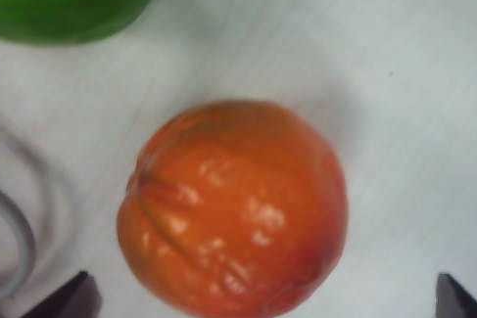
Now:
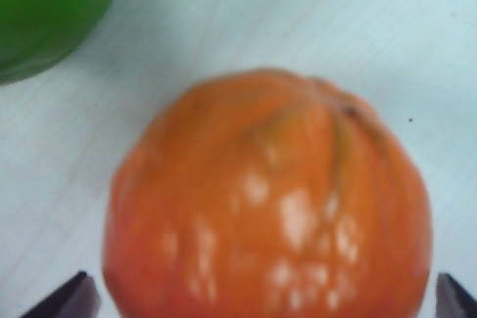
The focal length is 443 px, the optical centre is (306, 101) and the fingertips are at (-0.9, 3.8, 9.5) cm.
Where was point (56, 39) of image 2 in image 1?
[122, 10]
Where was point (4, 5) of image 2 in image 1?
out of view
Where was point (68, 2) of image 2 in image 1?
out of view
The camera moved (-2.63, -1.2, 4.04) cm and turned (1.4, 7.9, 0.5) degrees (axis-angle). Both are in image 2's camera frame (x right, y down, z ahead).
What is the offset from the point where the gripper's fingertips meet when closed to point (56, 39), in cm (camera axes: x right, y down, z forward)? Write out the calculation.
In image 1: (122, 10)
Lens distortion: small
With the camera's turn undone = (122, 10) rotated by (-1.4, -7.9, -0.5) degrees = (46, 17)
Shift in y = 17 − 39 = -22 px
Pixels from centre = 17 − 101 = -84 px
Depth = (focal length × move down − pixels from centre × move ahead) / shift = (443 × (-1.2) − (-84) × 4.04) / (-22) = (-531.6 − (-339.36)) / (-22) = -192.24 / (-22) = 8.7 cm
Right of the camera = (x − centre x) × depth / focal length = (56 − 306) × 8.7 / 443 = -4.9 cm
Down from the camera = (y − centre y) × depth / focal length = (39 − 101) × 8.7 / 443 = -1.2 cm
Offset = (right, down, depth) − fingertips = (-4.9, -1.2, 8.7) − (-0.9, 3.8, 9.5) = (-4.0, -5.0, -0.8) cm
Would the fingertips close on that exact spot? no
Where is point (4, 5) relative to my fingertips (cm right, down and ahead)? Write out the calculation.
In image 1: out of view, so can't triangulate
Depth ≈ 8.0 cm
Right of the camera = (x − centre x) × depth / focal length = (4 − 306) × 8.0 / 443 = -5.5 cm
Down from the camera = (y − centre y) × depth / focal length = (5 − 101) × 8.0 / 443 = -1.7 cm
Offset = (right, down, depth) − fingertips = (-5.5, -1.7, 8.0) − (-0.9, 3.8, 9.5) = (-4.6, -5.5, -1.5) cm
Would the fingertips close on that exact spot? no
